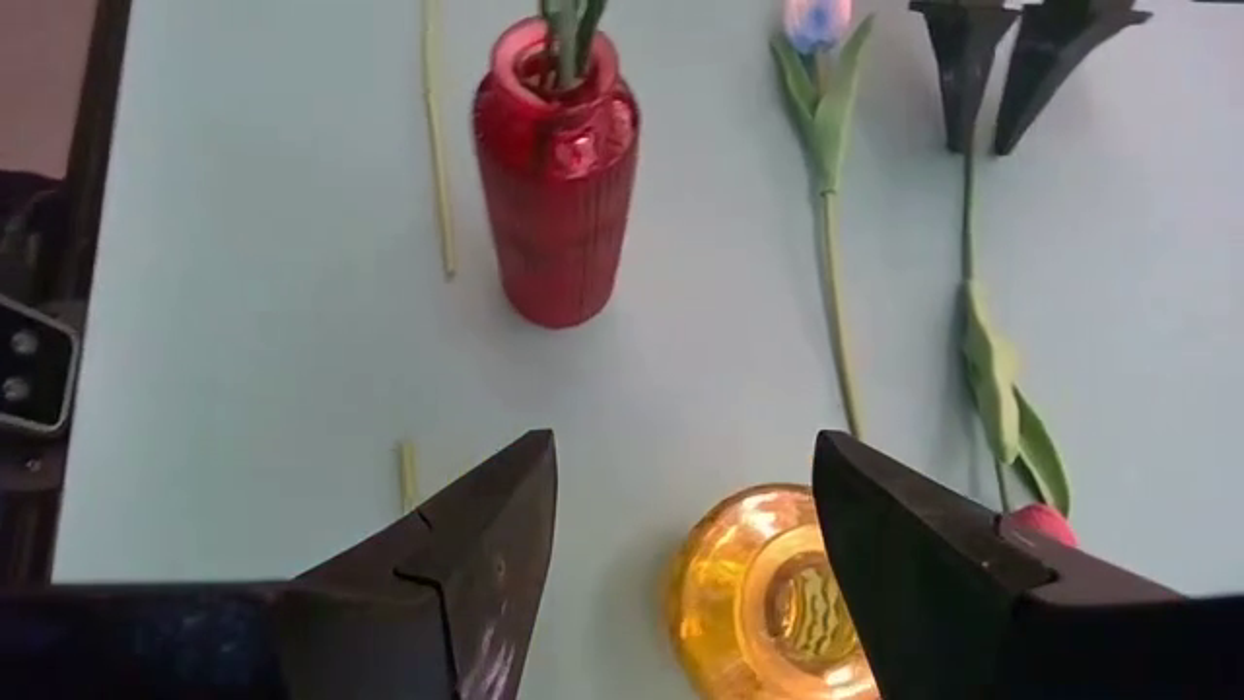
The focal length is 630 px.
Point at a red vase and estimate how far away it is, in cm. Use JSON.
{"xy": [554, 137], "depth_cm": 17.4}
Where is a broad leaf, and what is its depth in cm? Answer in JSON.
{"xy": [830, 117], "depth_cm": 32.2}
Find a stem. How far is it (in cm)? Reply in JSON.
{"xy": [827, 195], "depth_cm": 32.4}
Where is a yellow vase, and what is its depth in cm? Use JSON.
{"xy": [762, 629], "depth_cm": 16.3}
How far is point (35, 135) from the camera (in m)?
0.29
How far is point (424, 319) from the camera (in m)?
0.28
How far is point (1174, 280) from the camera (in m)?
0.33
